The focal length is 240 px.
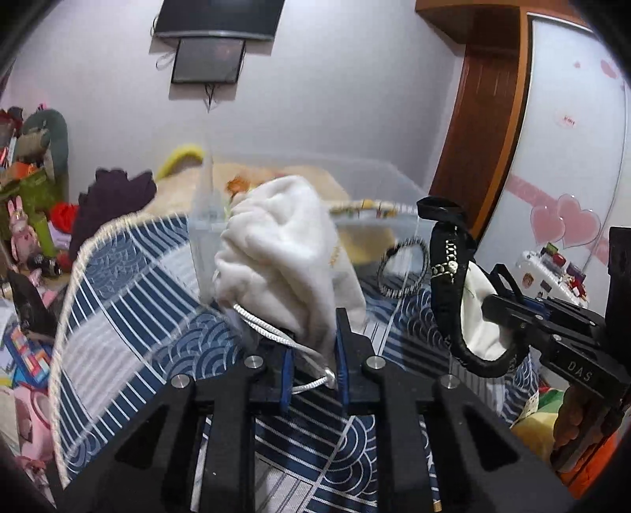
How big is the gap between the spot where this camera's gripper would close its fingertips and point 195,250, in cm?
9.5

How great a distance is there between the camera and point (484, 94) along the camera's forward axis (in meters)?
1.364

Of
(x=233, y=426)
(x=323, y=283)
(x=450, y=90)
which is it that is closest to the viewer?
(x=233, y=426)

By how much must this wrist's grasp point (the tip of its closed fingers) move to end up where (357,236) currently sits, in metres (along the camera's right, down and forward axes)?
(0.034, -0.049, 0.062)

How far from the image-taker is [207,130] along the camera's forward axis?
4.007 feet

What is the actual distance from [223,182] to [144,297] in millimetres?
170

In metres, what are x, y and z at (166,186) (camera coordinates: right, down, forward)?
(-0.495, -0.227, 0.673)

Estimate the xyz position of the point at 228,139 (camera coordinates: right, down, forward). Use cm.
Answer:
(-53.9, -71.5, 131.6)

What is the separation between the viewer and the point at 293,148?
152.5 cm

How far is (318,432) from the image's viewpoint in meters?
0.130

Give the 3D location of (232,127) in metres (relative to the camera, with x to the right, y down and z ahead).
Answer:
(-0.511, -0.780, 1.280)

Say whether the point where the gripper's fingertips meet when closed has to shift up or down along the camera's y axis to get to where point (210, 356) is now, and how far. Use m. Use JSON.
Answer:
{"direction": "down", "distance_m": 0.039}

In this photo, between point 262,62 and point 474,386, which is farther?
point 262,62

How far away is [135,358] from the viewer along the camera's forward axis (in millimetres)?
129

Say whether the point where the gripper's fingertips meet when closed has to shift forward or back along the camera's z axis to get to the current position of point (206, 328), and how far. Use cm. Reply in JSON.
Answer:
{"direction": "forward", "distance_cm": 3.7}

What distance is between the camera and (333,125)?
153.0 centimetres

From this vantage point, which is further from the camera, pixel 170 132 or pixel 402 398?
pixel 170 132

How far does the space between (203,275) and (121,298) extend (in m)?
0.089

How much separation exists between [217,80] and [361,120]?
1.061m

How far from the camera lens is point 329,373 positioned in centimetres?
10.6

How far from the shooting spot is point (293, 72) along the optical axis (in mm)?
1200

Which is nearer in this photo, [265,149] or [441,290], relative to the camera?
[441,290]

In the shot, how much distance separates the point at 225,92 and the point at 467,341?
155.7 cm

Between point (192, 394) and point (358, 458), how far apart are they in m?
0.123

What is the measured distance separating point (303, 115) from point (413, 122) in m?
1.005

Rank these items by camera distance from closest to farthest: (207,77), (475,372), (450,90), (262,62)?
(475,372) → (207,77) → (262,62) → (450,90)

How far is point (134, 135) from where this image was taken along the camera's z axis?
101.0 centimetres
